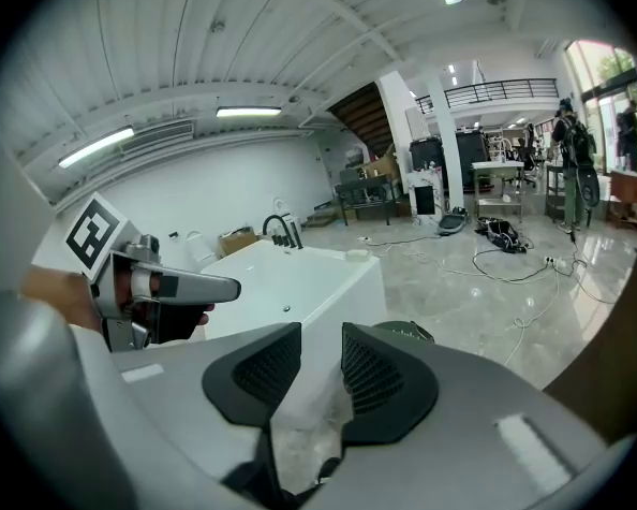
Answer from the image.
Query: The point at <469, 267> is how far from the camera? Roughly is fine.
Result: about 1.1 m
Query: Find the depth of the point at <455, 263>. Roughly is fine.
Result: about 1.2 m
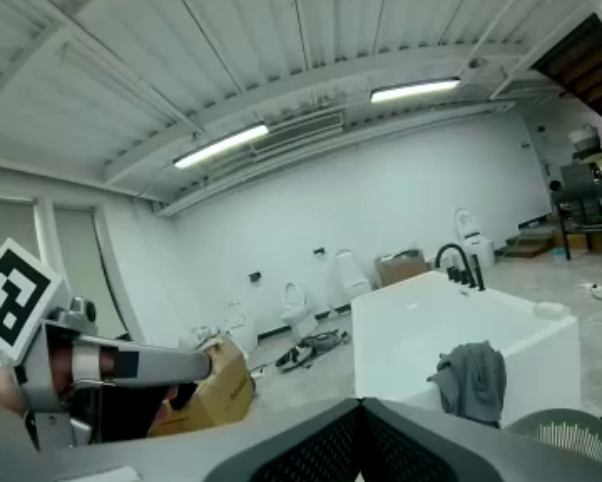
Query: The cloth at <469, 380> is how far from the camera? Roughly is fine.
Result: about 0.5 m
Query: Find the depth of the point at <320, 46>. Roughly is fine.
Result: about 2.2 m
